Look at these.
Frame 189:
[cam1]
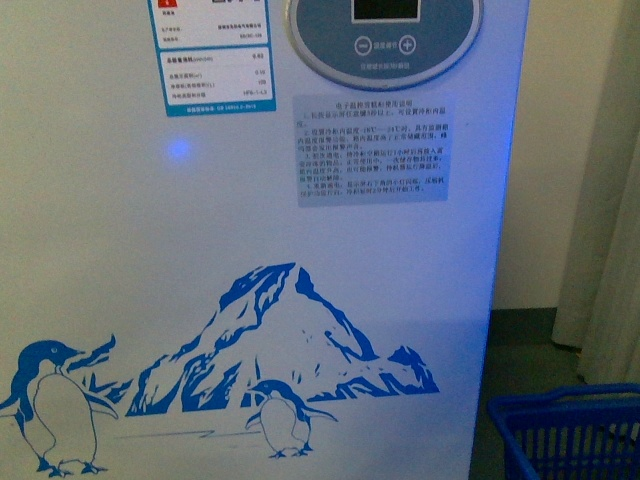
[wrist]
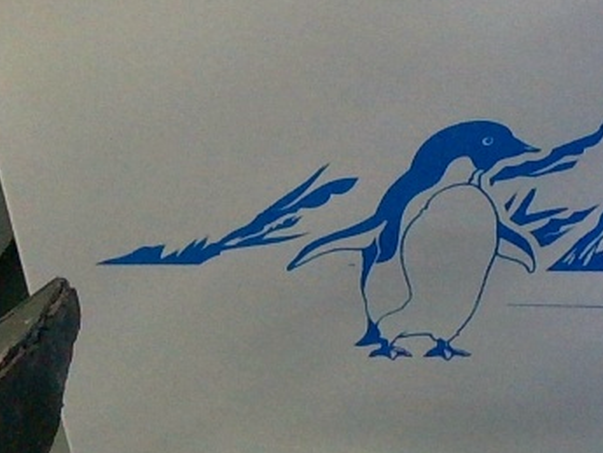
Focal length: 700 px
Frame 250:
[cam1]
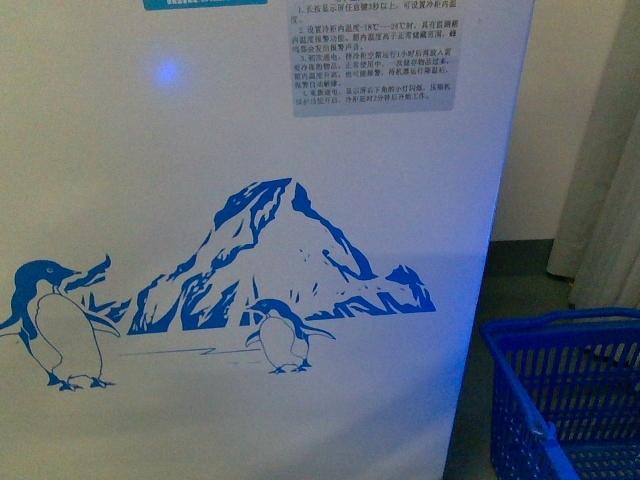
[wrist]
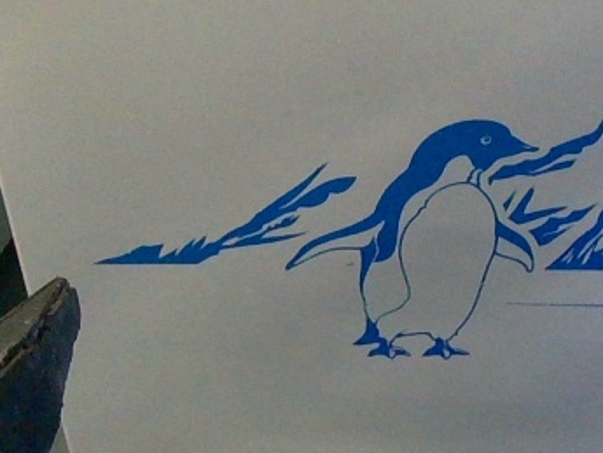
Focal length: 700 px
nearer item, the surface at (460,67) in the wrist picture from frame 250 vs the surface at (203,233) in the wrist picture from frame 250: surface at (460,67) in the wrist picture from frame 250
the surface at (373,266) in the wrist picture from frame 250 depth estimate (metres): 0.304
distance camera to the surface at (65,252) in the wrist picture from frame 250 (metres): 0.305
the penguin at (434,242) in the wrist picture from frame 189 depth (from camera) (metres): 0.296
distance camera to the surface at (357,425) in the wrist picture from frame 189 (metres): 0.365
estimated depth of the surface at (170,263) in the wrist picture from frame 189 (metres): 0.307
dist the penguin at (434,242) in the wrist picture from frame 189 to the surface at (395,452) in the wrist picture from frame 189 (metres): 0.137
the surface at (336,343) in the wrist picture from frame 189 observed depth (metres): 0.332
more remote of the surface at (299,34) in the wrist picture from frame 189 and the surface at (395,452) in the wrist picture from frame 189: surface at (395,452) in the wrist picture from frame 189
